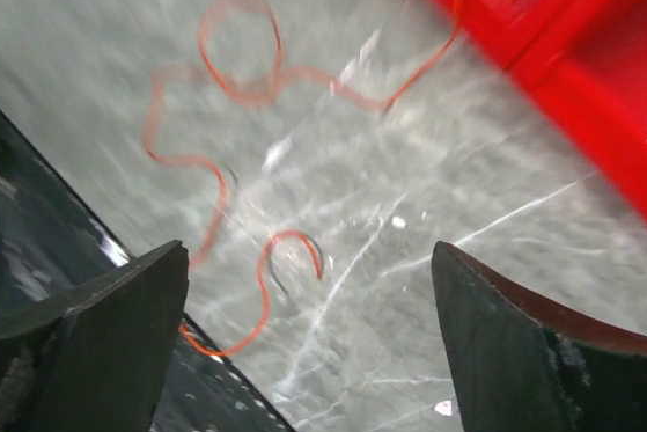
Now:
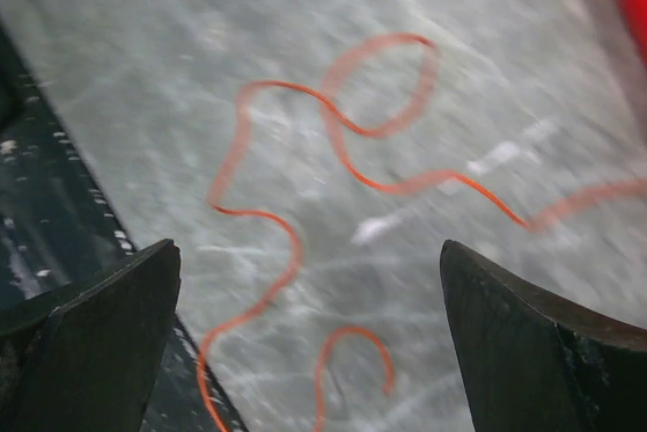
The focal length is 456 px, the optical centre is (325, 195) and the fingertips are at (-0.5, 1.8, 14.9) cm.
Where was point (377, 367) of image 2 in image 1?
[307, 260]
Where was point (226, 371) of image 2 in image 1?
[195, 306]
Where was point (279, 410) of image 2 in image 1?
[242, 325]
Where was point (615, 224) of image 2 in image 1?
[440, 90]
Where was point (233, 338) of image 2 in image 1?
[195, 277]
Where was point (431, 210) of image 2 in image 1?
[313, 124]
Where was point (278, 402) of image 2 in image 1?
[240, 318]
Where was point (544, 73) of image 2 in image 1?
[357, 8]
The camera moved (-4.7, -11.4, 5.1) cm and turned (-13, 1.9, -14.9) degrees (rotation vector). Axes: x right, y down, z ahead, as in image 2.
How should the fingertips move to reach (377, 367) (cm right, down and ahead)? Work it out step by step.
In image 1: (307, 260)
Lens distortion: small
Without the rotation = (307, 260) rotated by (13, -1.9, 14.9) degrees = (289, 148)
Disparity in y = 148 - 367 = -219 px
Pixels from centre = 148 - 195 = -47 px
Depth = (focal length * move down - pixels from centre * move ahead) / disparity = (456 * (-11.4) - (-47) * 5.1) / (-219) = (-5198.4 - (-239.7)) / (-219) = -4958.7 / (-219) = 22.6 cm
Right of the camera = (x - centre x) * depth / focal length = (377 - 325) * 22.6 / 456 = 2.6 cm
Down from the camera = (y - centre y) * depth / focal length = (367 - 195) * 22.6 / 456 = 8.5 cm
From the fingertips = (right, down, depth) - fingertips = (2.6, 8.5, 22.6) - (-0.5, 1.8, 14.9) = (3.1, 6.7, 7.7) cm
Would closing now pinch that exact spot? no
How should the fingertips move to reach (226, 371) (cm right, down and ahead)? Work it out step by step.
In image 1: (195, 306)
Lens distortion: small
Without the rotation = (195, 306) rotated by (13, -1.9, 14.9) degrees = (171, 164)
Disparity in y = 164 - 371 = -207 px
Pixels from centre = 164 - 195 = -31 px
Depth = (focal length * move down - pixels from centre * move ahead) / disparity = (456 * (-11.4) - (-31) * 5.1) / (-207) = (-5198.4 - (-158.1)) / (-207) = -5040.3 / (-207) = 24.3 cm
Right of the camera = (x - centre x) * depth / focal length = (226 - 325) * 24.3 / 456 = -5.3 cm
Down from the camera = (y - centre y) * depth / focal length = (371 - 195) * 24.3 / 456 = 9.4 cm
From the fingertips = (right, down, depth) - fingertips = (-5.3, 9.4, 24.3) - (-0.5, 1.8, 14.9) = (-4.8, 7.6, 9.4) cm
Would closing now pinch that exact spot? no
